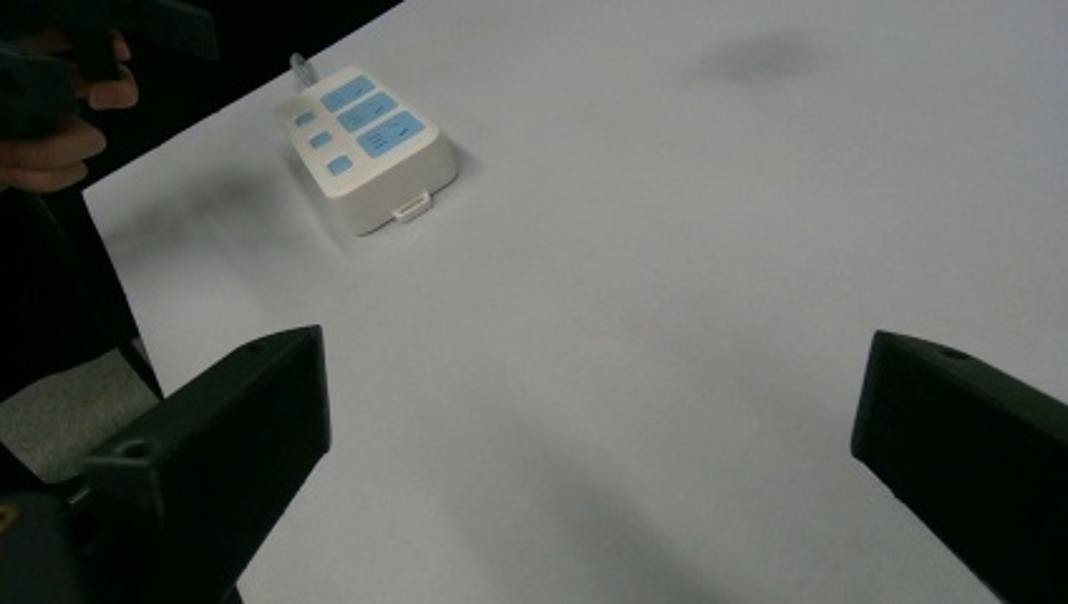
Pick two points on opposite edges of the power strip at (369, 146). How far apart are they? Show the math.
Actual size ≈ 6.8 cm
Endpoints: (315, 181), (421, 114)
Apparent size = sqrt((421 - 315)^2 + (181 - 114)^2) = 125 px
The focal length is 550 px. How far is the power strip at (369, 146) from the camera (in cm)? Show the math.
Depth = focal length * actual size / apparent size = 550 * 6.8 / 125 = 29.9 cm
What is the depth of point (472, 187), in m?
0.296
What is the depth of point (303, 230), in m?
0.322
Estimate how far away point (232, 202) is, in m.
0.373
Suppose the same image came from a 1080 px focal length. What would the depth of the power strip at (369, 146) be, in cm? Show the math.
Depth = focal length * actual size / apparent size = 1080 * 6.8 / 125 = 58.8 cm
